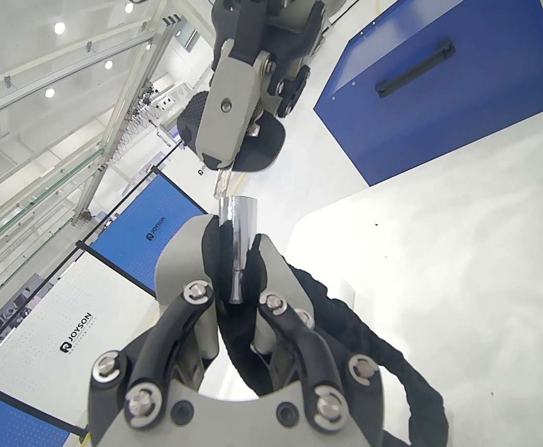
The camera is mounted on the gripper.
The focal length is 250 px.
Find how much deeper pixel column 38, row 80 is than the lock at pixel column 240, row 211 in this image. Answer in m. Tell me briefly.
About 3.103 meters further away.

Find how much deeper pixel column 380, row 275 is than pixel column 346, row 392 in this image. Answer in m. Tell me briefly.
About 0.362 meters further away.

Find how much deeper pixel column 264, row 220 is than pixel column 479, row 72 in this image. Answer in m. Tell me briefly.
About 2.047 meters further away.

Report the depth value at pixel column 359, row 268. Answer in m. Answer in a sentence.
It's 0.470 meters away.

